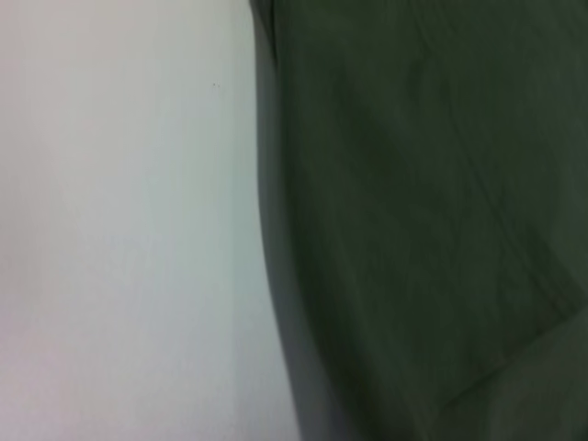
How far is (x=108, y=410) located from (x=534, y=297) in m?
0.195

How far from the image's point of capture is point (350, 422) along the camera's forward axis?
189mm

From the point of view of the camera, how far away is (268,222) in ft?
0.608

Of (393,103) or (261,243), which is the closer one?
(261,243)

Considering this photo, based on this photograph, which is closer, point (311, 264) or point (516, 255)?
point (311, 264)

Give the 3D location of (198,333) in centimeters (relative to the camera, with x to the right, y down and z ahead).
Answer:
(-2.6, 3.2, 16.4)

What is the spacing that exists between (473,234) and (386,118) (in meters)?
0.065

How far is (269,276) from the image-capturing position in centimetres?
18.1

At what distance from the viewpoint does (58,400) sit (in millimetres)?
140

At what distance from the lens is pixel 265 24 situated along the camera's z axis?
0.201 m

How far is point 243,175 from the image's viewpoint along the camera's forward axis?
0.184 m

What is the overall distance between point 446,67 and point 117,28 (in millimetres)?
151

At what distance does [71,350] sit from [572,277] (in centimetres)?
23.9

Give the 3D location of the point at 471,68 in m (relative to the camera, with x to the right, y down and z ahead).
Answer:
(0.087, -0.074, 0.268)

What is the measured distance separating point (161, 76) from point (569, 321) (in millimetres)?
219

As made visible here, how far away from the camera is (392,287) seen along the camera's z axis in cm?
20.8

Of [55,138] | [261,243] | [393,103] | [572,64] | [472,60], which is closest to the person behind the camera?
[55,138]

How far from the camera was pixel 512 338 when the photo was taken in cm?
24.3

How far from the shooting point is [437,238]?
229 mm

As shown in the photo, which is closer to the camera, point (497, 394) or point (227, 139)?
point (227, 139)

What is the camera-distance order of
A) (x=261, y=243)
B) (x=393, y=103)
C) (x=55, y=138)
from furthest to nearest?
1. (x=393, y=103)
2. (x=261, y=243)
3. (x=55, y=138)

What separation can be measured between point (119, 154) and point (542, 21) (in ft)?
0.862

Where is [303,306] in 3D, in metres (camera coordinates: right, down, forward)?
(0.005, 0.027, 0.186)
